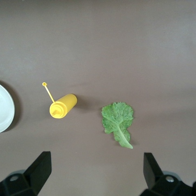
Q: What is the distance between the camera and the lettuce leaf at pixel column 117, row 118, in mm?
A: Approximately 543 mm.
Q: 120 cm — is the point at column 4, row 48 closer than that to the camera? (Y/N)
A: Y.
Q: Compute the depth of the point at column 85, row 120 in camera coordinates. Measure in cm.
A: It's about 57.7 cm away.
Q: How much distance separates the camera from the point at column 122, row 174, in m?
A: Its depth is about 0.604 m.
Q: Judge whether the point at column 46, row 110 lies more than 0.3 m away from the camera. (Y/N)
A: Y.
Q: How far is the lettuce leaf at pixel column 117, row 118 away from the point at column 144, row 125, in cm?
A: I get 10.7 cm.
